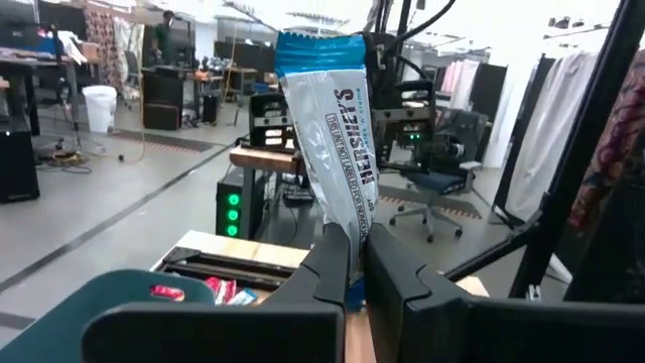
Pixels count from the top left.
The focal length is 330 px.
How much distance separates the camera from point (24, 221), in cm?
234.6 cm
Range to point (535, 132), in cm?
330.5 cm
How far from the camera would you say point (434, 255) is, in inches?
104.0 in
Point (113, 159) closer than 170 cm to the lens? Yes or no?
no
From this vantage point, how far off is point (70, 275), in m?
1.885 m
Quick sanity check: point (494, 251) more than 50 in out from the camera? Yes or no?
no
